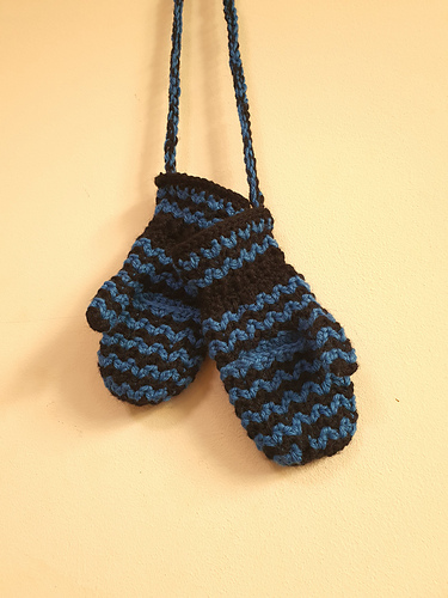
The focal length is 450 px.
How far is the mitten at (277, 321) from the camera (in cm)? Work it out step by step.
Edge pixels: (216, 223), (332, 455)
Actual size: about 17.4 cm
Size in the image = sqrt((332 - 216)^2 + (455 - 223)^2) = 259 px
Depth = focal length * actual size / size in the image = 450 * 17.4 / 259 = 30.2 cm
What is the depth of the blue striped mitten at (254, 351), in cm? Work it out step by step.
Edge pixels: (216, 223), (332, 455)
Actual size: about 17.3 cm
Size in the image = sqrt((332 - 216)^2 + (455 - 223)^2) = 259 px
Depth = focal length * actual size / size in the image = 450 * 17.3 / 259 = 30.1 cm
